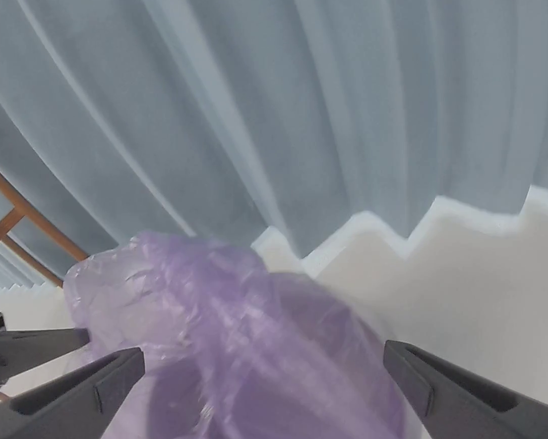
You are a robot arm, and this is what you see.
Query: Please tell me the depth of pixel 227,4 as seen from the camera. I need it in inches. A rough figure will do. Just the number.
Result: 9
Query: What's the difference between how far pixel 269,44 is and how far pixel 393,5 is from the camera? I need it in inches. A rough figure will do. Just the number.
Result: 3
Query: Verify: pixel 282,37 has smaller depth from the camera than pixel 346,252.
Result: Yep
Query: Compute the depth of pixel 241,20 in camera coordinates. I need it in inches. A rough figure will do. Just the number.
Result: 10
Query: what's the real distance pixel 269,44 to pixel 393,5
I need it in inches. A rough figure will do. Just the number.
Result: 6
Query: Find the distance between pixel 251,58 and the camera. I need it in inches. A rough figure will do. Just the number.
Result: 11
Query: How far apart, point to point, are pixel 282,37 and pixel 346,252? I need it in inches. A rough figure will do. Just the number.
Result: 15
